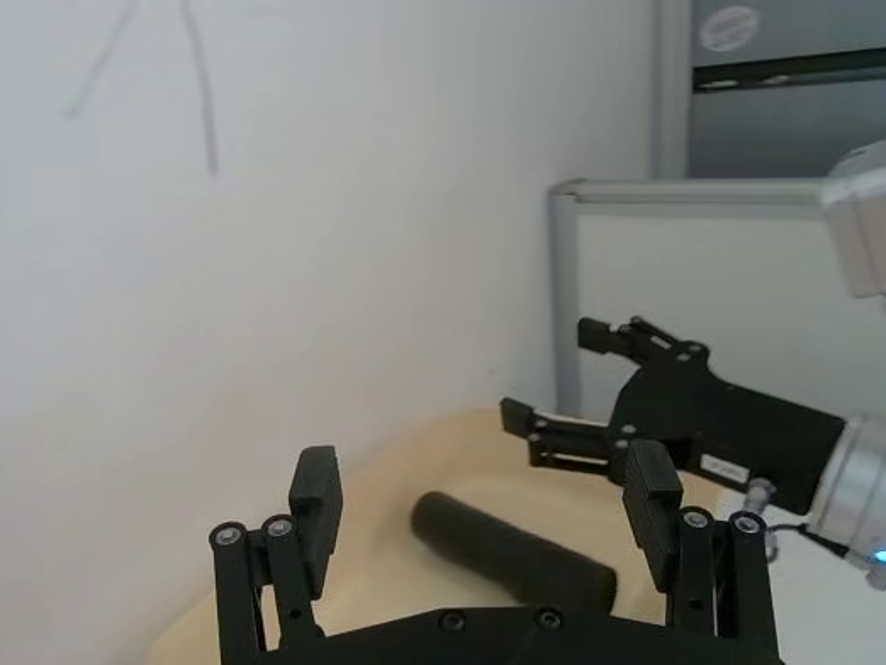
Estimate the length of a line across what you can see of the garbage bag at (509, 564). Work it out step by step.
Actual size ≈ 4.6 cm
Endpoints: (499, 588), (524, 531)
Size in pixels = √((524 - 499)² + (588 - 531)²) = 62 px
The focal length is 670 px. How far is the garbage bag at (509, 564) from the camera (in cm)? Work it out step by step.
Distance from the camera = focal length · actual size / size in pixels = 670 · 4.6 / 62 = 49.7 cm
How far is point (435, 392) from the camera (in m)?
0.61
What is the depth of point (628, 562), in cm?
52.1
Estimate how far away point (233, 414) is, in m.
0.43
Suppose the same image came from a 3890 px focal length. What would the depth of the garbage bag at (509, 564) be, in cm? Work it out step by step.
Distance from the camera = focal length · actual size / size in pixels = 3890 · 4.6 / 62 = 288.6 cm
